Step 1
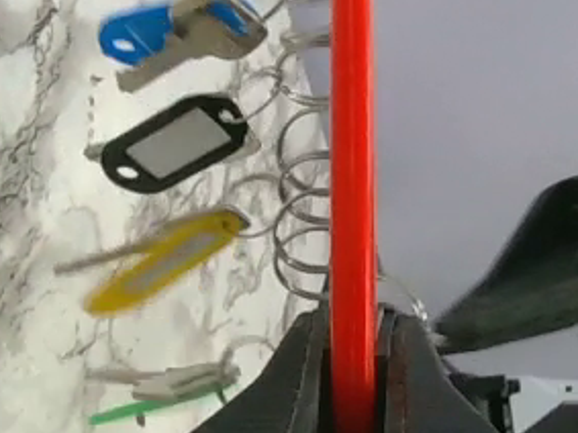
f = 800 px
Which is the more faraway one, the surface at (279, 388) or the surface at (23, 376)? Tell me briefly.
The surface at (23, 376) is more distant.
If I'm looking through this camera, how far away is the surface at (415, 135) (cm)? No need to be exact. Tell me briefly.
Maybe 80 centimetres.
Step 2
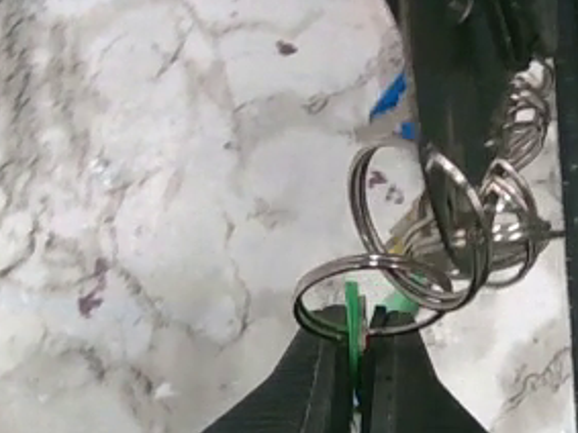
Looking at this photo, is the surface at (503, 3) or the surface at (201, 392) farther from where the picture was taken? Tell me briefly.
The more distant is the surface at (201, 392).
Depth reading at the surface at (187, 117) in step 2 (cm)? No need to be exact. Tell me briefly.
It's roughly 37 centimetres from the lens.
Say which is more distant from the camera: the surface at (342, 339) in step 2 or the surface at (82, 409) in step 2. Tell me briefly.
That would be the surface at (82, 409) in step 2.
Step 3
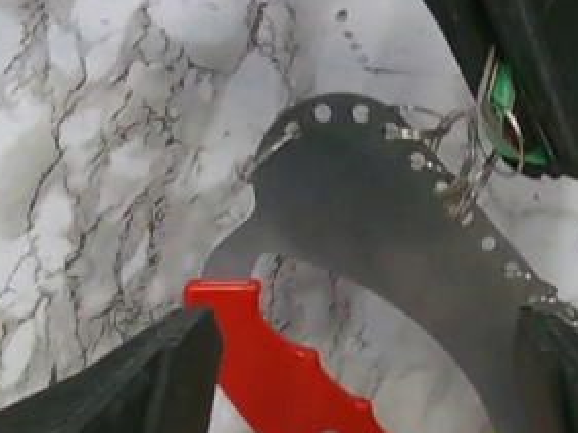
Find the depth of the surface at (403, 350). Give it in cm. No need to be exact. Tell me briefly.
Around 28 centimetres.
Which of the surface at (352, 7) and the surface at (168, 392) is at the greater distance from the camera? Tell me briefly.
The surface at (352, 7) is deeper.
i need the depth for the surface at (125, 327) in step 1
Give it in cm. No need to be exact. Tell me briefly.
The surface at (125, 327) in step 1 sits about 37 centimetres away.
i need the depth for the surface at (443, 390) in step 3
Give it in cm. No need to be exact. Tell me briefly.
27 centimetres.
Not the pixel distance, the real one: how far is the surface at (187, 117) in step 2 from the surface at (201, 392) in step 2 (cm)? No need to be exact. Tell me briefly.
approx 12 centimetres
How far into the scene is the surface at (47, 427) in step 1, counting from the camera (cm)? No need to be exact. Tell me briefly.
Roughly 31 centimetres.
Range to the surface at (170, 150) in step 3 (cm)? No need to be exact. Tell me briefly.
32 centimetres from the camera.
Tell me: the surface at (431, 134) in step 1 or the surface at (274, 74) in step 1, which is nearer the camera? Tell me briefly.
Going with the surface at (274, 74) in step 1.
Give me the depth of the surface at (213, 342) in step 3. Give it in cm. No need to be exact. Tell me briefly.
Close to 16 centimetres.
